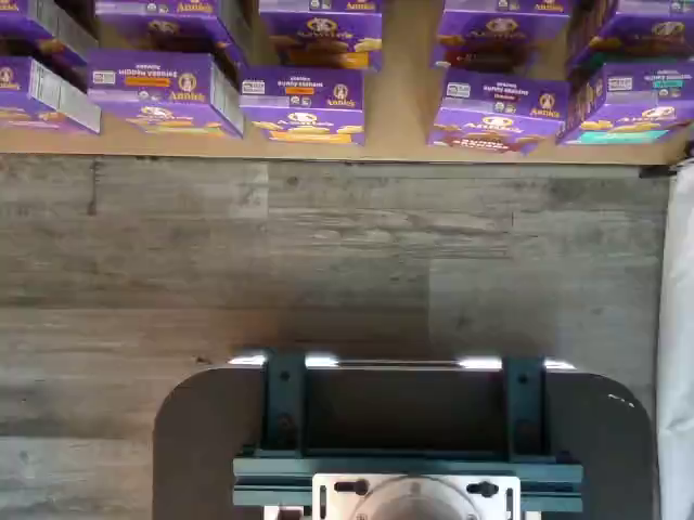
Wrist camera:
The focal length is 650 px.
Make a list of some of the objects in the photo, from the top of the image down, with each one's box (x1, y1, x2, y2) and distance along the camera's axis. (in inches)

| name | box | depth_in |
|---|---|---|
| purple cracker box | [259, 0, 383, 69] | 32.0 |
| purple cracker box | [434, 0, 573, 70] | 32.3 |
| purple cracker box | [567, 0, 694, 72] | 30.8 |
| purple cracker box | [88, 50, 244, 136] | 28.9 |
| purple cracker box | [0, 57, 101, 133] | 29.9 |
| purple cracker box | [558, 61, 694, 144] | 28.4 |
| purple cracker box | [241, 67, 364, 144] | 28.8 |
| purple cracker box | [429, 69, 569, 153] | 28.4 |

